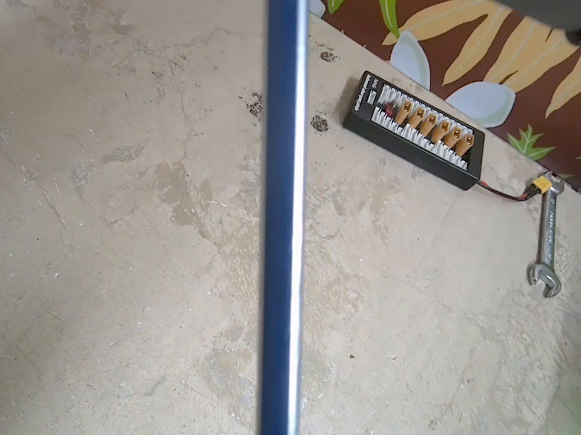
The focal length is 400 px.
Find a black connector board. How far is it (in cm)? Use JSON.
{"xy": [376, 119], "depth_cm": 38.9}
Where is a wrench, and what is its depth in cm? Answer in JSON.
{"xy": [542, 274], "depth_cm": 37.9}
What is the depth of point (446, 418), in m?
0.300
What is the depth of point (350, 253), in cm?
34.2
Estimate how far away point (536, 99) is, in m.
0.467
